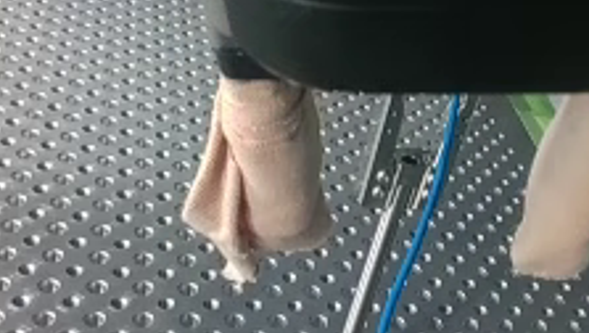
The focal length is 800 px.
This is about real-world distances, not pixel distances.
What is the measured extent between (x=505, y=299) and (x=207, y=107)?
226mm

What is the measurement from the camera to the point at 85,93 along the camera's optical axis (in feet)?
1.676

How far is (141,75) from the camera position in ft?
1.778

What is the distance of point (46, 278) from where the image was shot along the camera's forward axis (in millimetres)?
375

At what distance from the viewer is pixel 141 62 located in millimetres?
558

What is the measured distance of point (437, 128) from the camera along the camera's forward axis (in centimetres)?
56.4

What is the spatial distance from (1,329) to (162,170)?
137 millimetres

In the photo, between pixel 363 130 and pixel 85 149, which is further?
pixel 363 130

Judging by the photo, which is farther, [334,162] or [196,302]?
[334,162]

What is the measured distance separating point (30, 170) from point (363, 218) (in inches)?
7.05

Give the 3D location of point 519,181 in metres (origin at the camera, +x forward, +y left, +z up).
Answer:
(0.526, -0.150, -0.010)

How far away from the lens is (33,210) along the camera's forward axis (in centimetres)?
41.3

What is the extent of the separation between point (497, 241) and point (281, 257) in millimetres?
135

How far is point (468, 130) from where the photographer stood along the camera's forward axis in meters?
0.570

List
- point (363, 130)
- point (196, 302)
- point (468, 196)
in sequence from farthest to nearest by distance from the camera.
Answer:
point (363, 130), point (468, 196), point (196, 302)

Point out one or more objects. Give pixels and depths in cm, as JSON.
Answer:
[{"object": "slim post", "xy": [371, 262], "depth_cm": 30.6}]

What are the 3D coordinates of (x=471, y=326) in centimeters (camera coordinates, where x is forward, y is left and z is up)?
(40.4, -9.0, -8.2)

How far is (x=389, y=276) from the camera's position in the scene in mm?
420
